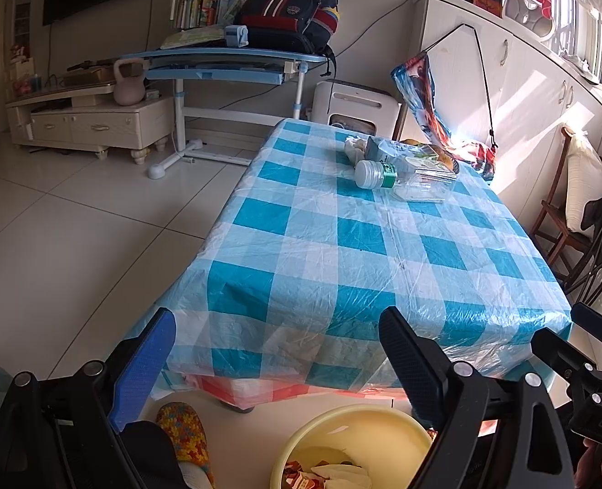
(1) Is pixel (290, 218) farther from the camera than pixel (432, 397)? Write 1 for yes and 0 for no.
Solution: 1
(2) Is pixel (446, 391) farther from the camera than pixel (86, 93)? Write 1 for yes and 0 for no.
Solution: 0
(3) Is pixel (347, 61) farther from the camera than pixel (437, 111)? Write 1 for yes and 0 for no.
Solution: 1
